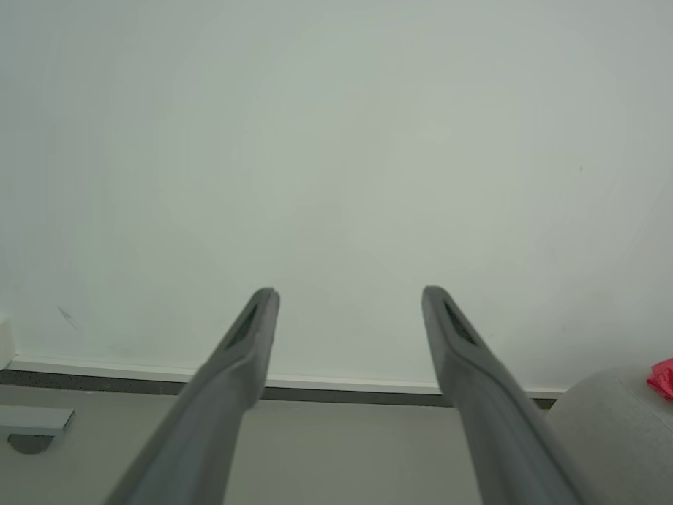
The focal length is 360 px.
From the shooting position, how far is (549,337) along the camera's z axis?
2.611 ft

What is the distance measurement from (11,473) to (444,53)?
36.56 inches

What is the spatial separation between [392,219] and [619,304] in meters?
0.59

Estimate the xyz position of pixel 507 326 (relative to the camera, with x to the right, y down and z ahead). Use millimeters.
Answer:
(375, 161, 764)

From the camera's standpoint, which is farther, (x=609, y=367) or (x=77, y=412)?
(x=609, y=367)

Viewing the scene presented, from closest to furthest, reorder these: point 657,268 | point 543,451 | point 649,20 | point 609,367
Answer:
point 543,451 → point 649,20 → point 657,268 → point 609,367

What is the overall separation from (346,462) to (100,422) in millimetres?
465

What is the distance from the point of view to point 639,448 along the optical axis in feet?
1.48

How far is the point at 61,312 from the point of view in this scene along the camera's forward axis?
0.62 m

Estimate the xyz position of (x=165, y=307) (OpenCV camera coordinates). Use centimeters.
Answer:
(-30.9, 10.0, 64.4)

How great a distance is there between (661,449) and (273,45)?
75.5cm

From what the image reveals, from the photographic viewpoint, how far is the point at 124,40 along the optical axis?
476 millimetres

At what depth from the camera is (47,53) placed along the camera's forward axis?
0.47 meters

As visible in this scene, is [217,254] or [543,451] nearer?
[543,451]

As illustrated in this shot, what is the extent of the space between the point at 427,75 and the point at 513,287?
17.68 inches

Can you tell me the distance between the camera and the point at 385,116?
1.822 ft

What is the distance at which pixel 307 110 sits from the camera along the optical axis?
21.26 inches

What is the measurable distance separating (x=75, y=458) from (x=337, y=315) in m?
0.51

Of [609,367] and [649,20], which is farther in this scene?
[609,367]

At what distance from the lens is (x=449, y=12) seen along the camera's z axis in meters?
0.51

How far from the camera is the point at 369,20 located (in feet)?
1.64

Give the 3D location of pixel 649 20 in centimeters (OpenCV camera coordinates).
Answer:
(49.2, -36.5, 53.6)

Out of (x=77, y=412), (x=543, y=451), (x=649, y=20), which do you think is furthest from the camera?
(x=77, y=412)
